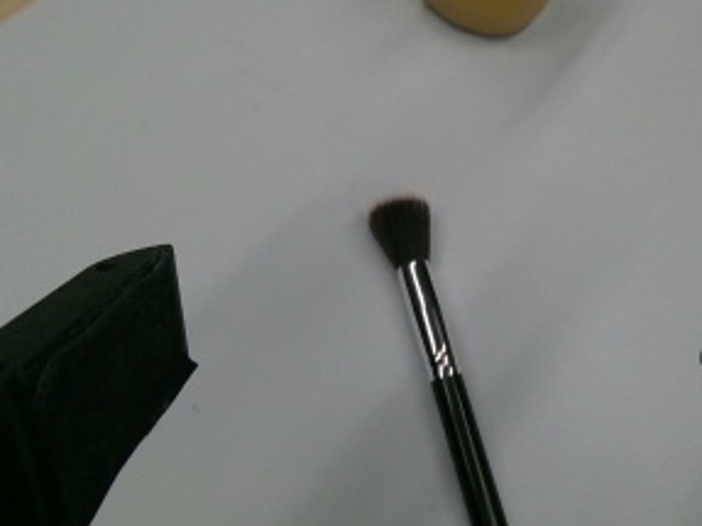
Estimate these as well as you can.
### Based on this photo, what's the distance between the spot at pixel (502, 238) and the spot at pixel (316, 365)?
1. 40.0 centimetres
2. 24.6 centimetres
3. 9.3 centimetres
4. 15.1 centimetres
3

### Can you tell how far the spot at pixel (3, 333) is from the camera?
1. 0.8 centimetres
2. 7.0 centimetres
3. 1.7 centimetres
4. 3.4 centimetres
2

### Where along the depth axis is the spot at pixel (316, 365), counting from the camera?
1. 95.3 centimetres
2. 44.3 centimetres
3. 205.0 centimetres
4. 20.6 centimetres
4

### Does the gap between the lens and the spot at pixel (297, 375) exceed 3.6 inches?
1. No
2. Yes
2

